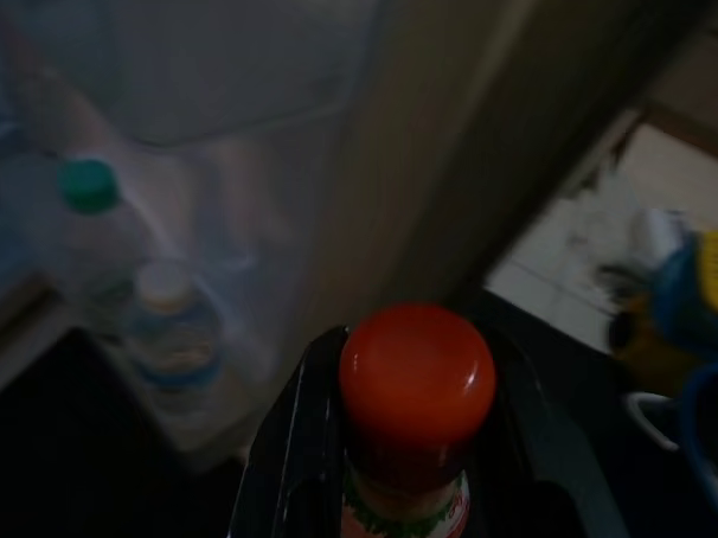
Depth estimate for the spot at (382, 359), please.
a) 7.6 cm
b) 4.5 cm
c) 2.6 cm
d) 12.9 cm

a

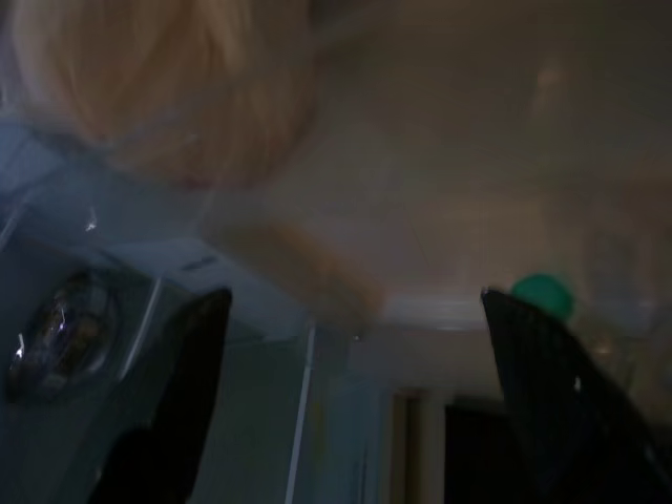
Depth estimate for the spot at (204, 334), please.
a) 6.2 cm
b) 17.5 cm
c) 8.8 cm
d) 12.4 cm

c

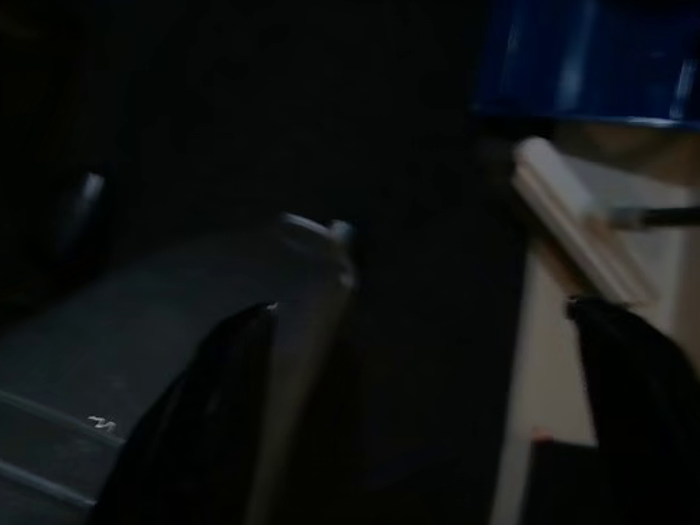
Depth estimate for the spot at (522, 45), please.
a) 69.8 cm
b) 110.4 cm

a

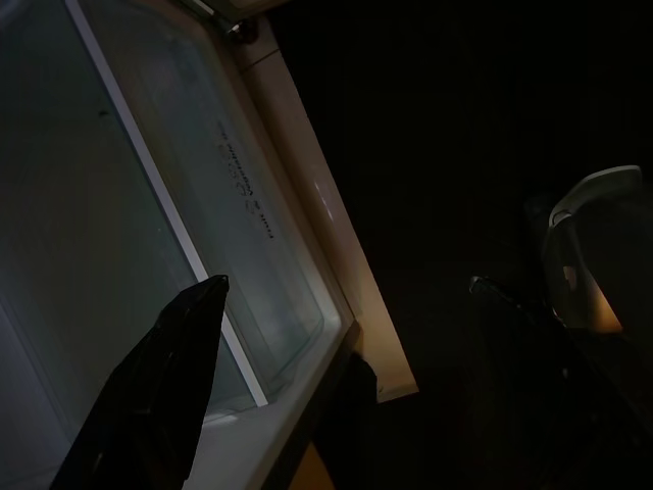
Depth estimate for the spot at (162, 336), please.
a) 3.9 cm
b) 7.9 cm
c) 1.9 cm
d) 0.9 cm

b

